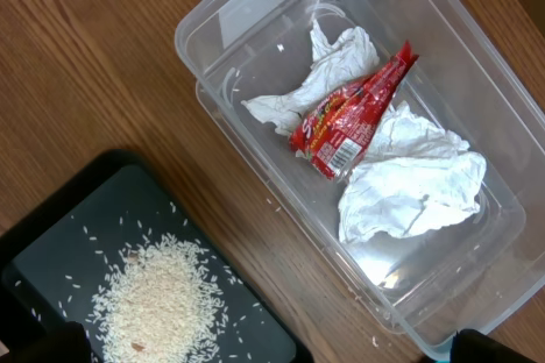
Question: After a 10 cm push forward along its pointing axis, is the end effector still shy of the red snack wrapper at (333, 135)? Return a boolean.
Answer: true

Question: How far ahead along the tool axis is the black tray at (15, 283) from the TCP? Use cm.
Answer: 20.8 cm more.

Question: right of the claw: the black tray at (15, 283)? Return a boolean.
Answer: false

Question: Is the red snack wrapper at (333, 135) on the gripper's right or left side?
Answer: Right, as far as I can tell.

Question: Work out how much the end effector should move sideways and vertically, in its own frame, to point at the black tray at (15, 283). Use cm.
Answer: Move the gripper 23.5 cm left and 13.9 cm down.

